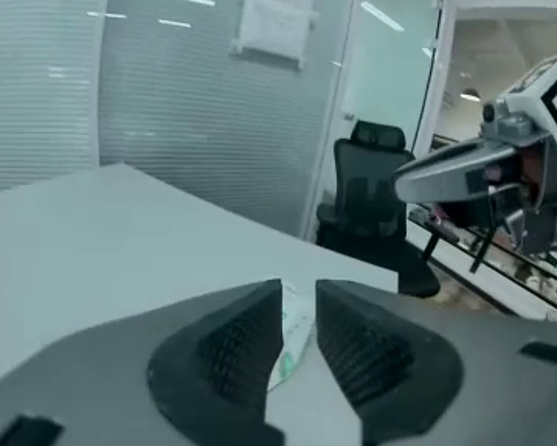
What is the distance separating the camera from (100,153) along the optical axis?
0.801 metres

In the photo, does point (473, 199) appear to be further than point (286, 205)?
No

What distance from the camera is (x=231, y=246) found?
54.3 centimetres

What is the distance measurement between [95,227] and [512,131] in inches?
28.09

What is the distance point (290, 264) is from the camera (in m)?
0.516

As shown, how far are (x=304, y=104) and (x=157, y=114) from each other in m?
0.675

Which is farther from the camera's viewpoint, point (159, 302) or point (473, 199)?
point (159, 302)

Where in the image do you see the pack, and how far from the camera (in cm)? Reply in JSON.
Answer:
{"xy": [294, 334], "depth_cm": 34.7}

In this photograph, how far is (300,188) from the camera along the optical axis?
128.7 cm

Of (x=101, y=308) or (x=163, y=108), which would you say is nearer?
(x=101, y=308)

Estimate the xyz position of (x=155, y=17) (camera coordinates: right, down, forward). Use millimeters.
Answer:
(-484, -719, 603)

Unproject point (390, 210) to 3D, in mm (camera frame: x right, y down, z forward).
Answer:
(600, -48, 1190)

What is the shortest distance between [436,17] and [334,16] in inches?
36.63

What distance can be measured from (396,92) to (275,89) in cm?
85.5

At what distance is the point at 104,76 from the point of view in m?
0.655

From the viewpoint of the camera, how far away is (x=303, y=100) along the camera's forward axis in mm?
1013

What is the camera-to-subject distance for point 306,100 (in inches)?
40.11

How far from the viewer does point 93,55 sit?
0.595 meters
